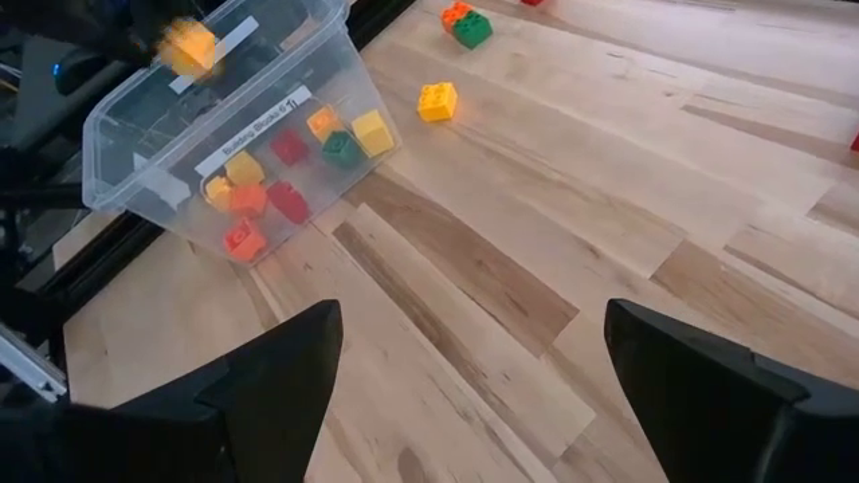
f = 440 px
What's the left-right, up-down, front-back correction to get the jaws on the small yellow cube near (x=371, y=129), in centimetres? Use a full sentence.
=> 7.3 centimetres left, 1.1 centimetres up and 32.3 centimetres forward to get there.
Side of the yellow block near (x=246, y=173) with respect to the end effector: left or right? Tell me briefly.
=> Left, judging by the image.
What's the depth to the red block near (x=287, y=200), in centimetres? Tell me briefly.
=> Its depth is about 41.0 centimetres.
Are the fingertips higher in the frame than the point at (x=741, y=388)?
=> Yes.
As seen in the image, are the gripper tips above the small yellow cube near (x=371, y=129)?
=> No.
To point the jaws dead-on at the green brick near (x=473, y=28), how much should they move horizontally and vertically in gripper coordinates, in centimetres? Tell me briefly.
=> Move 2.7 centimetres right and 10.7 centimetres up.
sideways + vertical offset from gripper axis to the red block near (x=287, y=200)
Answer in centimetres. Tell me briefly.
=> The gripper should go 15.2 centimetres left and 5.2 centimetres down.
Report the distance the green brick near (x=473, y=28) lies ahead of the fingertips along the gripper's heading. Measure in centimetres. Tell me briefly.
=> 43.1 centimetres or so.
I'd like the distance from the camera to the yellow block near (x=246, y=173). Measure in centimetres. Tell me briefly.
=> The camera is 36.5 centimetres from the yellow block near (x=246, y=173).
